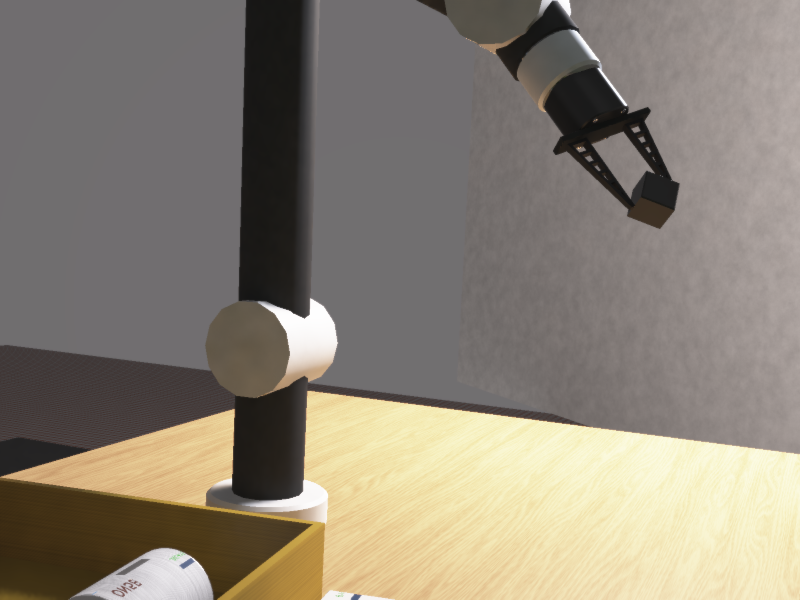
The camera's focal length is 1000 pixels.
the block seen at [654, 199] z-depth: 88.3 centimeters.
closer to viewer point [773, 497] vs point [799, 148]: Point [773, 497].
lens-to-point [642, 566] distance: 99.7 centimeters.
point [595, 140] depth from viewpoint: 93.6 centimeters.
